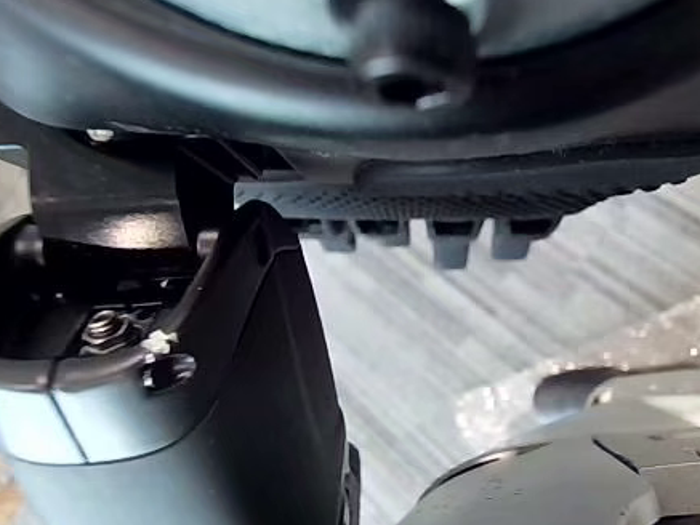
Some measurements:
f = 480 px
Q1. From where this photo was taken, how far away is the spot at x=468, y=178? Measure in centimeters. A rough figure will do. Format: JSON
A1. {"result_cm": 7}

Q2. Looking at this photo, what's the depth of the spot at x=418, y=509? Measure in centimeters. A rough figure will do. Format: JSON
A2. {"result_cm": 9}

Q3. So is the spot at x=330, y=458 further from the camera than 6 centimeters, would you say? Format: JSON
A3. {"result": true}

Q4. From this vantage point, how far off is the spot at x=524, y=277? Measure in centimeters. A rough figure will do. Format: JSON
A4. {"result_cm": 58}

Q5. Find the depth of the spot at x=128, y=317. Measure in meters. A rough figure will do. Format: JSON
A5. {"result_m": 0.05}

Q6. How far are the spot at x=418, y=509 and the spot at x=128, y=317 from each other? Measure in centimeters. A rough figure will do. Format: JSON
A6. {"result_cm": 7}

